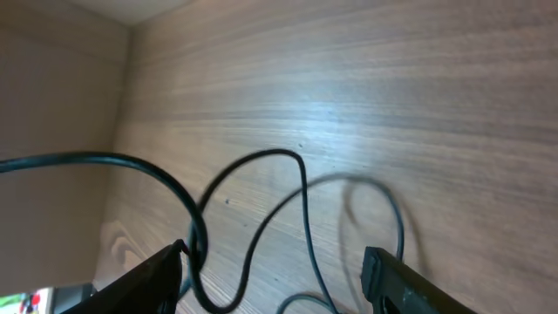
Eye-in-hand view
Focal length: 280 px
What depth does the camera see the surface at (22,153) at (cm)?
70.1 centimeters

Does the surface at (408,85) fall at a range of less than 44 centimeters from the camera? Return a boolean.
true

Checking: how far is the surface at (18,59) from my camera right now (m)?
0.673 meters

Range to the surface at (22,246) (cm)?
72.8 centimeters

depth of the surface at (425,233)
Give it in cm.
26.7 centimeters

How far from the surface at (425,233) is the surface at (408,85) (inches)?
5.8 inches

